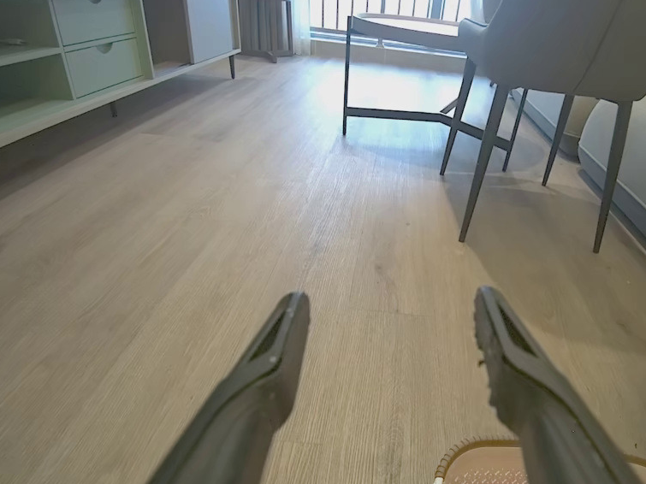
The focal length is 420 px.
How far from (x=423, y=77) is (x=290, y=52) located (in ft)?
3.747

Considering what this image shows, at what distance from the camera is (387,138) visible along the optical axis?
181.2 centimetres

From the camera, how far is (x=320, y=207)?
1.267 meters

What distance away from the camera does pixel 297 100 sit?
2282 mm

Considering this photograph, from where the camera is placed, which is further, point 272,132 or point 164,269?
point 272,132

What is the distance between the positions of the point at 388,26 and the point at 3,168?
1.349 m

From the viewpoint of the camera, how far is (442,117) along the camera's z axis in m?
1.695

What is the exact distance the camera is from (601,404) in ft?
2.078

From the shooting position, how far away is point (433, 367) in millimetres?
731

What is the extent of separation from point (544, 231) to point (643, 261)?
10.97 inches

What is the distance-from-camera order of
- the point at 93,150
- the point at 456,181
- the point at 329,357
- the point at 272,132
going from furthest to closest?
the point at 272,132
the point at 93,150
the point at 456,181
the point at 329,357

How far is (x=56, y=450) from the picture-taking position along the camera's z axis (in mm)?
644

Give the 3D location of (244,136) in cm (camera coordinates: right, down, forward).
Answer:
(-31.2, -43.3, 178.1)

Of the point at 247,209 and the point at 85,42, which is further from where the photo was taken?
the point at 85,42

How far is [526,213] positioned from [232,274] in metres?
0.899

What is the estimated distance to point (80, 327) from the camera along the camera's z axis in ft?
2.834

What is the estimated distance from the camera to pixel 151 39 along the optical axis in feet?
6.846

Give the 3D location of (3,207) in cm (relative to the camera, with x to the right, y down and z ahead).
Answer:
(-85.6, -9.4, 127.3)

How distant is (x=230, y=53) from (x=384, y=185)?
1577 mm

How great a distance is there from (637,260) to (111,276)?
1317 mm

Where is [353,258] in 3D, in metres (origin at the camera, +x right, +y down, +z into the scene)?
(0.076, 0.039, 1.036)

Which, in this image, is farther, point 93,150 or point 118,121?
point 118,121

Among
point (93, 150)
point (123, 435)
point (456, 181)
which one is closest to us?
point (123, 435)
